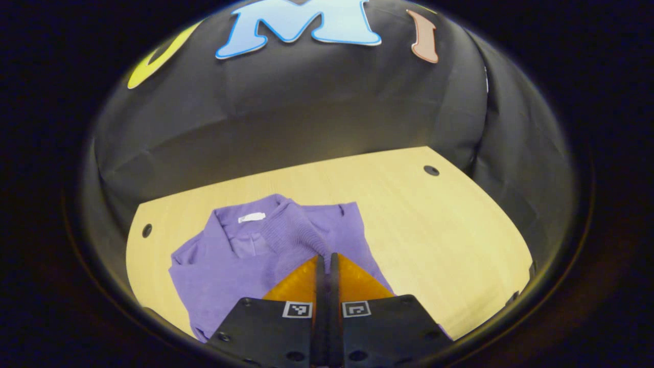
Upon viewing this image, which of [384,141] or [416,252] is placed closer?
[416,252]

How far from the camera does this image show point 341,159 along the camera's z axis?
1.594 ft

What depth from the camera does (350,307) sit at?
61 millimetres

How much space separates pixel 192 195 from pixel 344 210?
0.451m

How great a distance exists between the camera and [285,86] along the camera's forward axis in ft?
0.987

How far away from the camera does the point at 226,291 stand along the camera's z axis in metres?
0.172

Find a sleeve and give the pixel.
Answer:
(294, 232)

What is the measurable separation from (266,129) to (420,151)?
0.525m

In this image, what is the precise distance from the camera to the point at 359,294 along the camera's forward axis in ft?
0.253

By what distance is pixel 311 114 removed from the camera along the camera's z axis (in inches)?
14.59

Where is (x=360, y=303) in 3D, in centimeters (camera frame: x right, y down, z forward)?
(1.8, 6.9, 6.3)

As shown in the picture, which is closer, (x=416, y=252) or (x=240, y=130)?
(x=416, y=252)

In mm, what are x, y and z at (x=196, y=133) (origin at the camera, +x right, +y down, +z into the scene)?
(-345, -163, 307)

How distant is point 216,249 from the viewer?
0.236 m

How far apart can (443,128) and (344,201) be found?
0.536m

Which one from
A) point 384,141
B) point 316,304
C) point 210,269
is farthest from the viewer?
point 384,141

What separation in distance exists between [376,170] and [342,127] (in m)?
0.167

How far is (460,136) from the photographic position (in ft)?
1.729
